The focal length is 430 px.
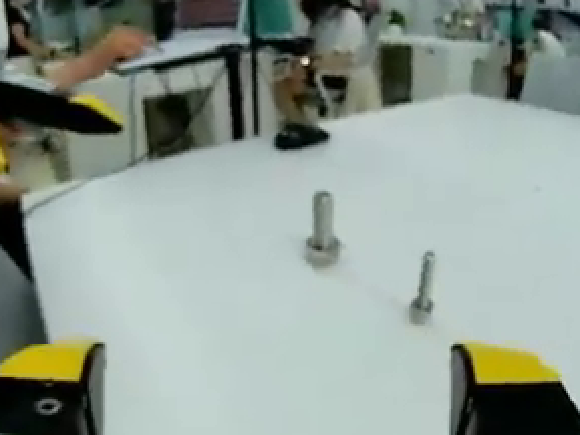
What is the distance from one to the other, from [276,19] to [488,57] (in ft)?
6.78

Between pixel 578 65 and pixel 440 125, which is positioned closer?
pixel 440 125

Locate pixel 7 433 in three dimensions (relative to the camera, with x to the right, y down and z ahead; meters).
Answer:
(-0.072, 0.061, 0.085)

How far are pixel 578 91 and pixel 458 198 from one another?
33.20 inches

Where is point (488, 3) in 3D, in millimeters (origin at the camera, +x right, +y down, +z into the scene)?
(1850, -1873, 3232)

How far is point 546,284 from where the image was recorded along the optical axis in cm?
34.4

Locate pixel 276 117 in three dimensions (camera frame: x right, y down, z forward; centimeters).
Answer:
(-7.4, -58.4, 246.3)

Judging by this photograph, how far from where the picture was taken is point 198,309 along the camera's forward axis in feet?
1.13

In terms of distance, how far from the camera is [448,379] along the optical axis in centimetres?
26.5

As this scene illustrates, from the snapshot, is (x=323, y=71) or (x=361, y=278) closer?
(x=361, y=278)

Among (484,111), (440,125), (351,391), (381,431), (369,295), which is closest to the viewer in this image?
(381,431)

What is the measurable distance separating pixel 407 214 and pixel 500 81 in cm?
343.0

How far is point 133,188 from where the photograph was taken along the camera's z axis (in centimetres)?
58.0

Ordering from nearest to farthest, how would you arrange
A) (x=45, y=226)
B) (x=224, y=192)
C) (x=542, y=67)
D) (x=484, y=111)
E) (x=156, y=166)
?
(x=45, y=226)
(x=224, y=192)
(x=156, y=166)
(x=484, y=111)
(x=542, y=67)

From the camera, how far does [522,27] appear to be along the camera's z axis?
2.97m

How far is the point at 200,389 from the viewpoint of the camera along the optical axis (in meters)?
0.27

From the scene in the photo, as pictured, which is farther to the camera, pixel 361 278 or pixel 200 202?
pixel 200 202

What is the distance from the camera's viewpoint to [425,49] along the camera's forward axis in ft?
9.87

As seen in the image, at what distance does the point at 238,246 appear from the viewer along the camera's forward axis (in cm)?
43.7

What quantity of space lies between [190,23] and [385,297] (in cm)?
87.1

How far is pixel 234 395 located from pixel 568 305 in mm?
285

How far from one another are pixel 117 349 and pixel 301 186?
1.120ft

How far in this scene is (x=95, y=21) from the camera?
12.818 feet
